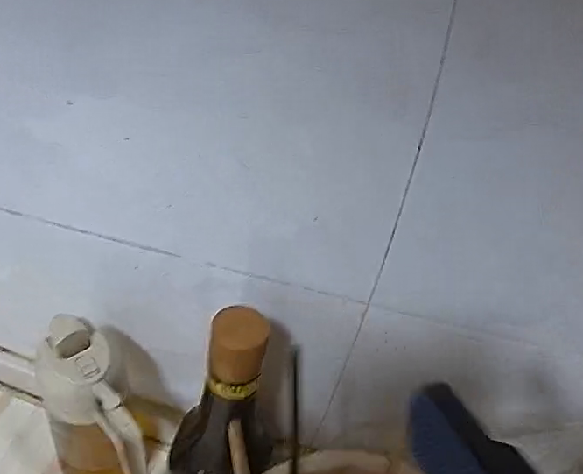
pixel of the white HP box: Not in view
